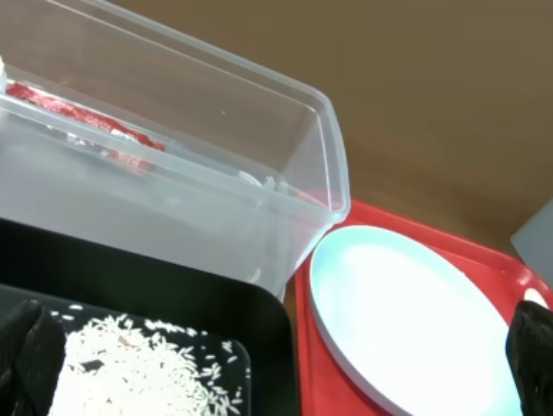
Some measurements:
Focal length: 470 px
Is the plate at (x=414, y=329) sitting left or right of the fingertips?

right

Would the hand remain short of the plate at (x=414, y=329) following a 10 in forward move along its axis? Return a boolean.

false

